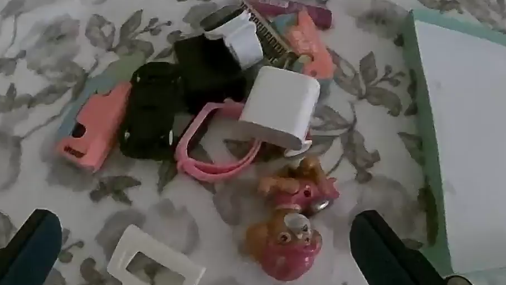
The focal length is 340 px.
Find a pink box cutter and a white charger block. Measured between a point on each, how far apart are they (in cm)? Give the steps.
Pink box cutter: at (90, 135), depth ≈ 22.7 cm
White charger block: at (280, 107), depth ≈ 20.7 cm
Offset in the image plane ≈ 12.6 cm
Depth offset = 22.7 − 20.7 = 2.0 cm
Total distance = √(offset in the image plane² + depth offset²) = √(12.6² + 2.0²) = 12.8 cm
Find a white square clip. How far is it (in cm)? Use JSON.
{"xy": [156, 274], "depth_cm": 20.2}
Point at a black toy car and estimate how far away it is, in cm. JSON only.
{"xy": [152, 111], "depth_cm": 23.0}
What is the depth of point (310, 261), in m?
0.174
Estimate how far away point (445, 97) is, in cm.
25.2
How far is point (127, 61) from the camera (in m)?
0.275
